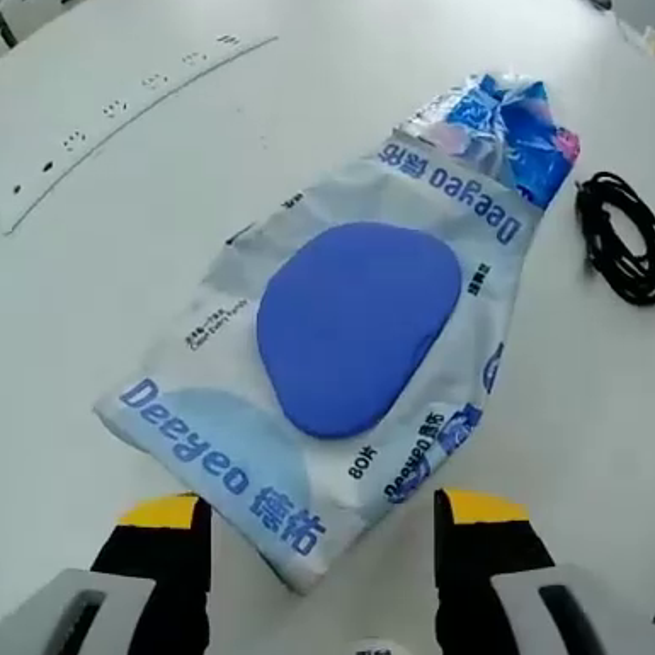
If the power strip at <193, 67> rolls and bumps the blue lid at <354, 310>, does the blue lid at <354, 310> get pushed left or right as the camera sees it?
right

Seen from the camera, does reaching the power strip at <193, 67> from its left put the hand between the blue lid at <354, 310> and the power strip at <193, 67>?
no

